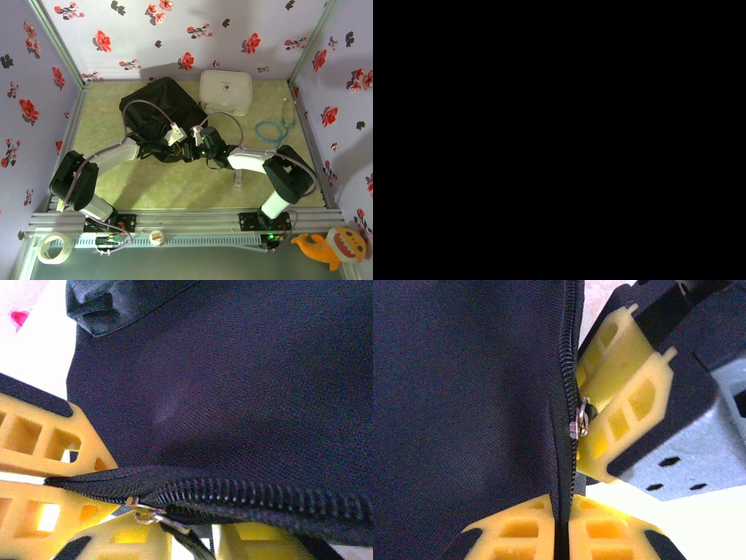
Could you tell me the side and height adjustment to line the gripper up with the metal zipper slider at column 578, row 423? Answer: 0.6 centimeters right and 3.2 centimeters up in the gripper's own frame.
